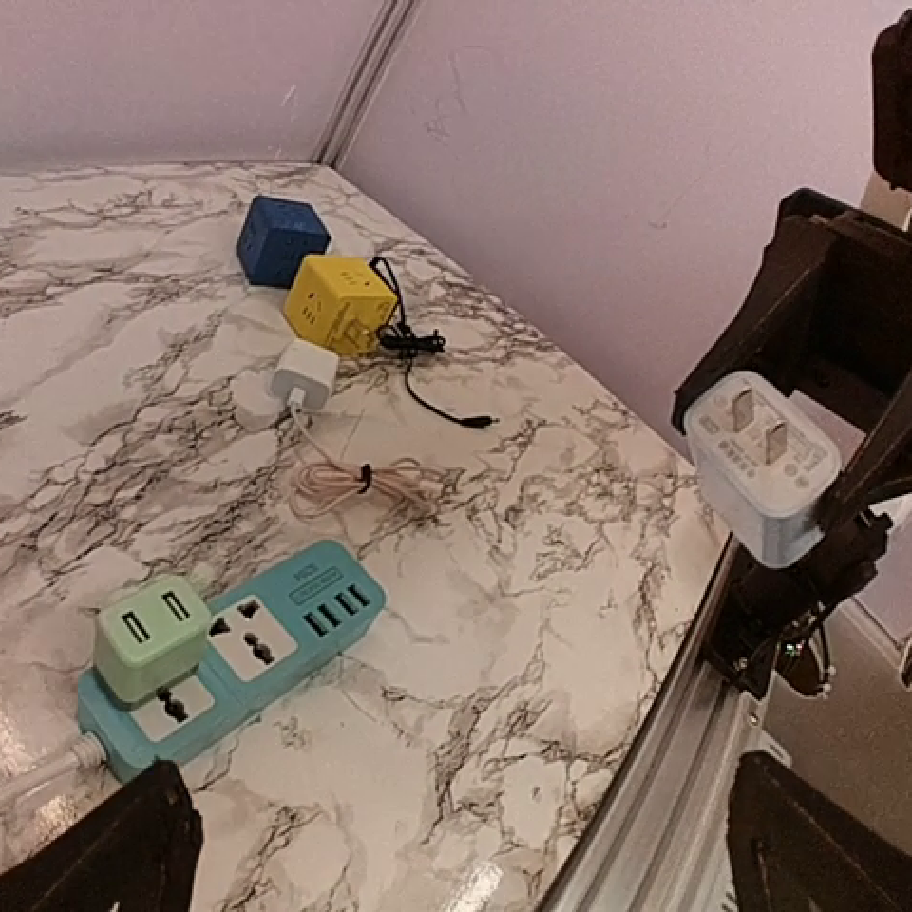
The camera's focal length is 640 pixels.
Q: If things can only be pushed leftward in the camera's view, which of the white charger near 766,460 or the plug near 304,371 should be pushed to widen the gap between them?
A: the plug
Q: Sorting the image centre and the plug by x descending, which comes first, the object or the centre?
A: the centre
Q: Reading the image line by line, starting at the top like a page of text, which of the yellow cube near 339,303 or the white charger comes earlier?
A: the yellow cube
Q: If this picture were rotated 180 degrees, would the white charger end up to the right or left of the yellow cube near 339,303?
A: left
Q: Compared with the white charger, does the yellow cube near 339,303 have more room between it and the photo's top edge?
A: no
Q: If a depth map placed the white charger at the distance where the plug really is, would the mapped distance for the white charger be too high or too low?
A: too high
